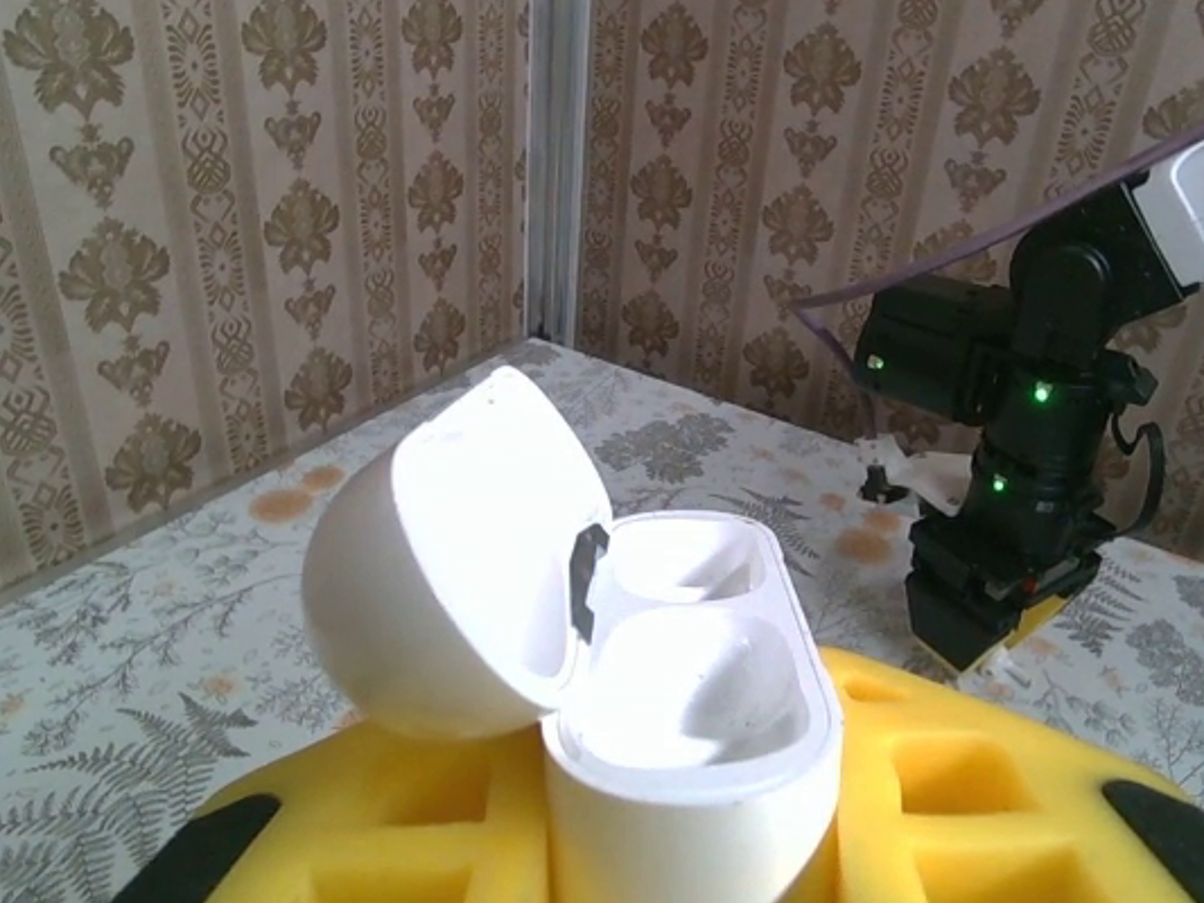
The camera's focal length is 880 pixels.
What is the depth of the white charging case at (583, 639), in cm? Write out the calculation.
True size ≈ 3.8 cm
Edges: (393, 449), (805, 861)
Apparent size = √((805 - 393)² + (861 - 449)²) = 583 px
Distance from the camera = focal length · true size / apparent size = 880 · 3.8 / 583 = 5.7 cm
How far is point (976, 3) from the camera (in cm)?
65.2
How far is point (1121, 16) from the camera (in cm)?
60.9
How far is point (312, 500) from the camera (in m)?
0.619
